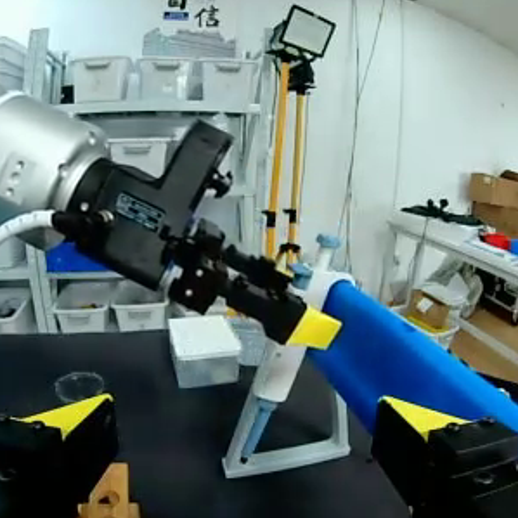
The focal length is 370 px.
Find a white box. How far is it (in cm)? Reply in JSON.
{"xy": [203, 345], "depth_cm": 57.1}
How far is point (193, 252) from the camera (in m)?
0.217
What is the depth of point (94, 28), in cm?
178.1
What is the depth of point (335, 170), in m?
2.482
